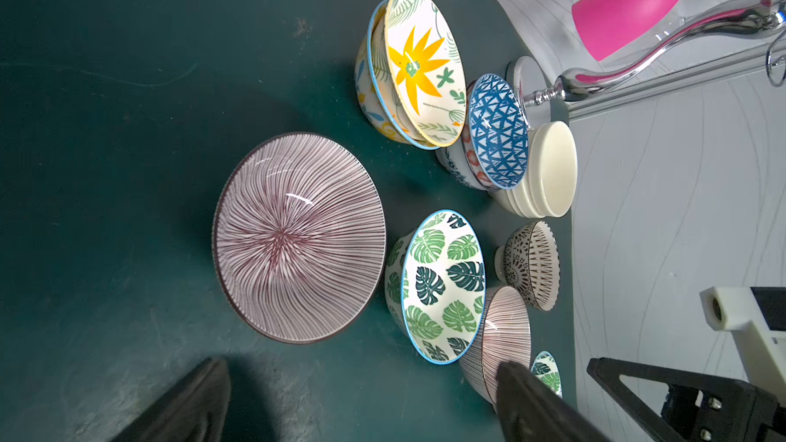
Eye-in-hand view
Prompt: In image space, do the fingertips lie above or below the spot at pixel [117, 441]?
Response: above

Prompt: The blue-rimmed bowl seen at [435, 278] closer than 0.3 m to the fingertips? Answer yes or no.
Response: yes

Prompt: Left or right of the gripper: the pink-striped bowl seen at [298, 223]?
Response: left

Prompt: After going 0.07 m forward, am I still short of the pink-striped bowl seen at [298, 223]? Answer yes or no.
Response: yes

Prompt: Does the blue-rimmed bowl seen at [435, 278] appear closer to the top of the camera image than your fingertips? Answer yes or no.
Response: yes

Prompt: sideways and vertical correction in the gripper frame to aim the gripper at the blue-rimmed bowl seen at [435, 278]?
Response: 0.075 m right; 0.107 m down

